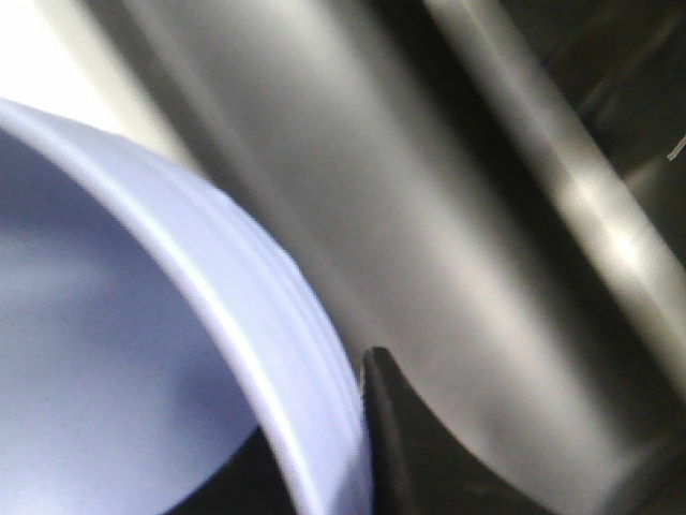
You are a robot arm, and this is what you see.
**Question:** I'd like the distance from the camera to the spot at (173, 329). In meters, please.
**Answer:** 0.150

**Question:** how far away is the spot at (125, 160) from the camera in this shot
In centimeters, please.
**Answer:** 8.4

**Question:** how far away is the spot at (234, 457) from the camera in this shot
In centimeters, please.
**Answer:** 7.5

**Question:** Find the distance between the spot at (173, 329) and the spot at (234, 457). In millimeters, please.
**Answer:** 82

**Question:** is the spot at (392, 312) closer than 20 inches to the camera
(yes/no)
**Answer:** Yes.

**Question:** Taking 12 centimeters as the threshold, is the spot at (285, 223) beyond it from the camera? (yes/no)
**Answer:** Yes.

